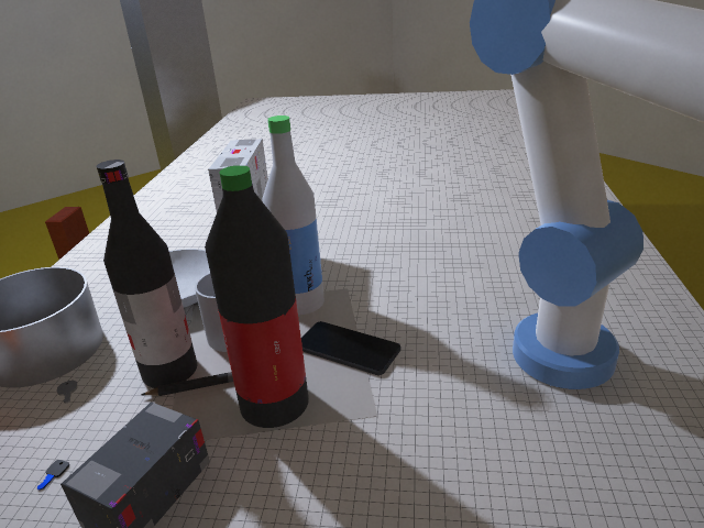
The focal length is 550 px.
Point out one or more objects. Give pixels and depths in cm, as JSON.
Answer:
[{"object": "bottle", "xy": [295, 216], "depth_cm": 78.2}, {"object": "marker", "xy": [190, 384], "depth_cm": 72.1}, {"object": "key", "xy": [54, 472], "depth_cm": 61.9}, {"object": "phone", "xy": [350, 348], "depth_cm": 77.3}]

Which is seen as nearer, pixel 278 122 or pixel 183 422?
pixel 183 422

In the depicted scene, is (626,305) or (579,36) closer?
(579,36)

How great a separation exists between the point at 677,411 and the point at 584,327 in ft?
0.46

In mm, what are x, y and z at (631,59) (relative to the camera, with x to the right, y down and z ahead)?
(231, -169, 453)

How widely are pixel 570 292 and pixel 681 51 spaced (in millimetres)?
288

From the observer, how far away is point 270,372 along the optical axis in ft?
2.04

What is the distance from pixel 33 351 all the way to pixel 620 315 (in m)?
0.83

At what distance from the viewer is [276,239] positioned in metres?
0.56

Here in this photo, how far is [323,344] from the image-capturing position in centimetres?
78.3

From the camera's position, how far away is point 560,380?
26.88 inches

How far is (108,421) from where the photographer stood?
27.05 inches

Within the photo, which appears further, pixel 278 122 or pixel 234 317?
pixel 278 122

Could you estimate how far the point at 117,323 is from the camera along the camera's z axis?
0.87 meters

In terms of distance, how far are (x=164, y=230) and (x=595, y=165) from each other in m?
0.88

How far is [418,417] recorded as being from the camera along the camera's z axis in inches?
26.13

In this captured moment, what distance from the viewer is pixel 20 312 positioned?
860 millimetres

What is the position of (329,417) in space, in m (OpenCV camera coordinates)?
(-0.028, 0.188, 0.671)
